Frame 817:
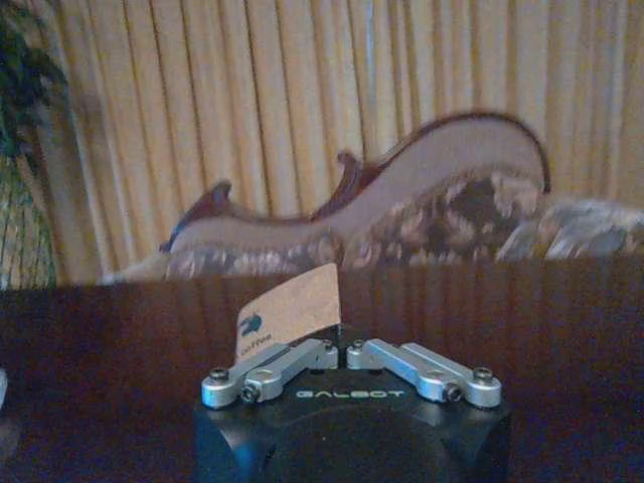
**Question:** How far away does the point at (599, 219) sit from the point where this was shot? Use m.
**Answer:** 0.92 metres

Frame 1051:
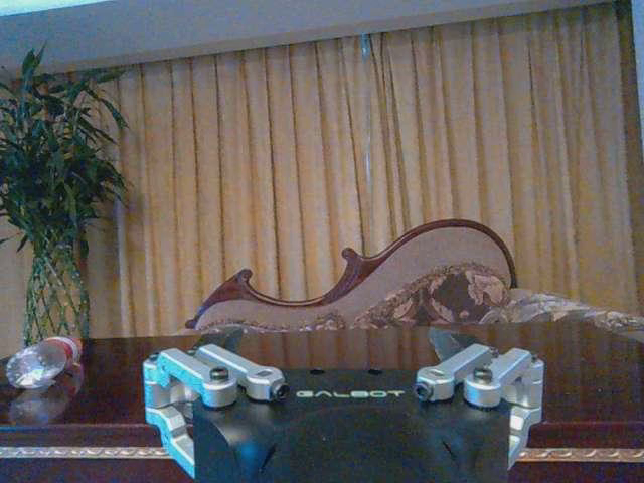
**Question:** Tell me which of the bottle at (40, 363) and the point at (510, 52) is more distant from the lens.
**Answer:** The point at (510, 52)

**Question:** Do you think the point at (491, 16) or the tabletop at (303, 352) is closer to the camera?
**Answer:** The tabletop at (303, 352)

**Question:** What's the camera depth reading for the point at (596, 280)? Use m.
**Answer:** 2.37 metres

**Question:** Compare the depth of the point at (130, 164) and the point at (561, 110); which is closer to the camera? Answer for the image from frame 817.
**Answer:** The point at (561, 110)

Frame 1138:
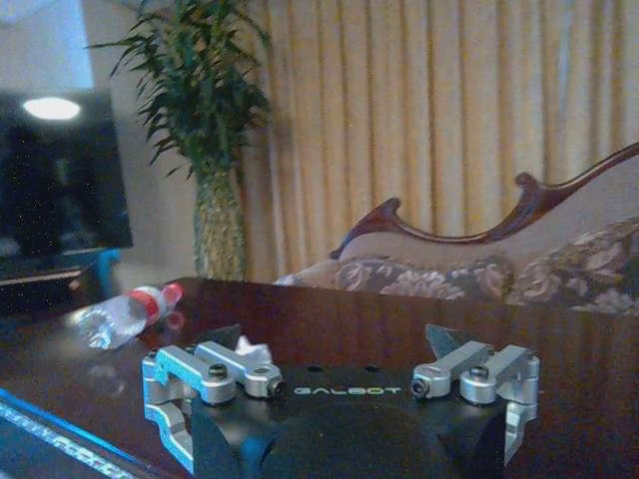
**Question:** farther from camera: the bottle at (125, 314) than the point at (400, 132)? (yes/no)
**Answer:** No

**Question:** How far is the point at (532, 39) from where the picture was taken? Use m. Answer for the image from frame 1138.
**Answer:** 1.86 metres

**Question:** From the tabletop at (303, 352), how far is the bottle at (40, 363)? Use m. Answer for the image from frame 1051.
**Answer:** 0.40 metres

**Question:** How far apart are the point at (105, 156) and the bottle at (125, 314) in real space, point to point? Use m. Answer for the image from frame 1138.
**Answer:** 2.10 metres

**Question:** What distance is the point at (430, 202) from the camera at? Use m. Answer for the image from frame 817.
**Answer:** 1.39 metres

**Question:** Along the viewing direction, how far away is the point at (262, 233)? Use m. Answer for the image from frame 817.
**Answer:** 1.67 metres

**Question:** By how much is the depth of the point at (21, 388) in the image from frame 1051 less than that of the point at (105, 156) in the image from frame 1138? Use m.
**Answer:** 1.68 metres

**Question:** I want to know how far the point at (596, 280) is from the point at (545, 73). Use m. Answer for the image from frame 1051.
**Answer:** 1.31 metres

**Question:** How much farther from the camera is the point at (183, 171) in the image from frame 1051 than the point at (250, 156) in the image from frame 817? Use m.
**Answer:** 0.45 metres

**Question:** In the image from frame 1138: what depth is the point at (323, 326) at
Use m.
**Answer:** 0.53 metres

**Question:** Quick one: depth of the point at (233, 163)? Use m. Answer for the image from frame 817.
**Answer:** 2.23 metres

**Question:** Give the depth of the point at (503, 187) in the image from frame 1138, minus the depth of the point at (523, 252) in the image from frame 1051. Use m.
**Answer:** -0.39 metres

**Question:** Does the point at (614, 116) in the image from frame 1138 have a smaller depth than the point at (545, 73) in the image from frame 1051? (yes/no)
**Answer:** Yes

